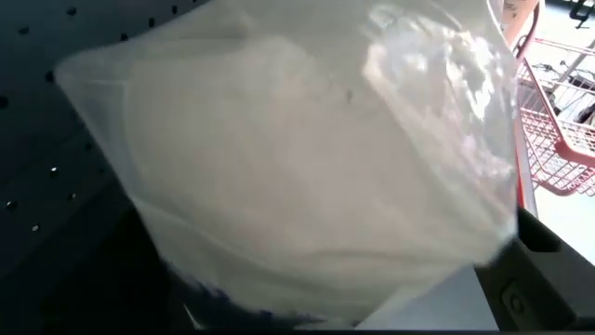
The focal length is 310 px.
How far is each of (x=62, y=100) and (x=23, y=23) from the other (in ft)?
0.126

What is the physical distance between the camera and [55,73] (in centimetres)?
15.4

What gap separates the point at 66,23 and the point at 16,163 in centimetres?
7.4

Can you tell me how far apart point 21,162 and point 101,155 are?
48 millimetres

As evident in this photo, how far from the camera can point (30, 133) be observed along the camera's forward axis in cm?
15.4

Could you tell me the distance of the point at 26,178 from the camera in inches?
6.31

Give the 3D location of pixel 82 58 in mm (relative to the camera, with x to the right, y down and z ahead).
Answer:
(-116, -63, 164)

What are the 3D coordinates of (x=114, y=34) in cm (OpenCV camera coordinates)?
(-10.6, -8.1, 17.7)

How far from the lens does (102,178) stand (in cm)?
20.8

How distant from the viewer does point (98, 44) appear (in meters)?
0.169

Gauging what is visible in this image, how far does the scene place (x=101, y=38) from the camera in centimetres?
17.1

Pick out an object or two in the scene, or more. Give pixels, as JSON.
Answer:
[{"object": "red cart", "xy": [558, 121]}]

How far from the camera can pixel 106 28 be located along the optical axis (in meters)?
0.171

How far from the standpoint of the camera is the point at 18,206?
161 mm
